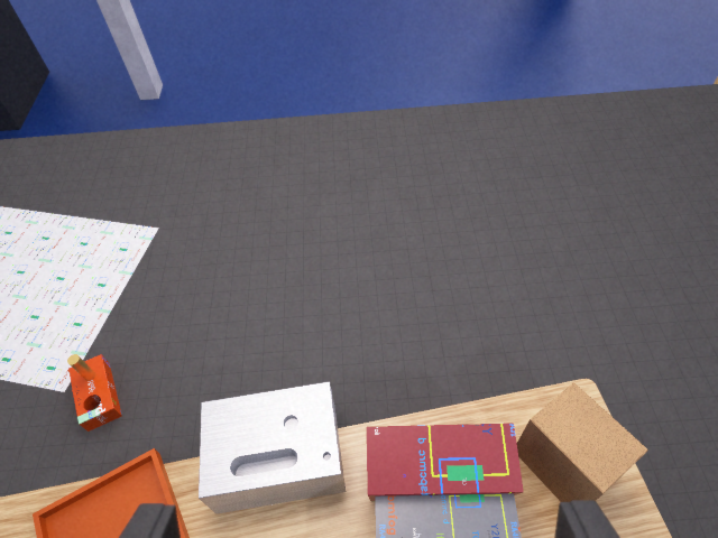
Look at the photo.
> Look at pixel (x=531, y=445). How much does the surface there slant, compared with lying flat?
90 deg.
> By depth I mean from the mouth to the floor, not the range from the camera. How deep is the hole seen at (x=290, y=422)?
0.8 centimetres.
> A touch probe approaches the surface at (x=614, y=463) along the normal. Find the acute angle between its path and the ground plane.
90 deg.
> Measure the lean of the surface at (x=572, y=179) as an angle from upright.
90 deg.
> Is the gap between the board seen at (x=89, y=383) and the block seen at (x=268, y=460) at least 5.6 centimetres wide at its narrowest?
Yes.
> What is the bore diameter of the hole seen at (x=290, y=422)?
1.2 centimetres.
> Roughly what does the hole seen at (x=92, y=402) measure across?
1.5 centimetres.
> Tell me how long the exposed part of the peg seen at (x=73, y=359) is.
3.3 centimetres.
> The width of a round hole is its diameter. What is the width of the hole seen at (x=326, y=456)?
0.7 centimetres.
